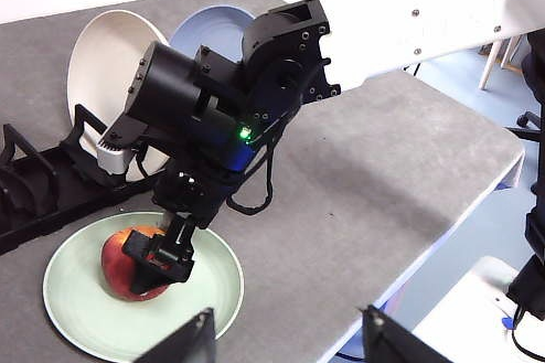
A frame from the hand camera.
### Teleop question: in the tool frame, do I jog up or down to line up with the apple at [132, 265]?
Move the gripper down.

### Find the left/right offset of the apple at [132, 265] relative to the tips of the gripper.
I'd say 15.2 cm left.

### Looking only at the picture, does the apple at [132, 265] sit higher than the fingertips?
Yes.

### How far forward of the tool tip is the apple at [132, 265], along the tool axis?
Approximately 32.7 cm.

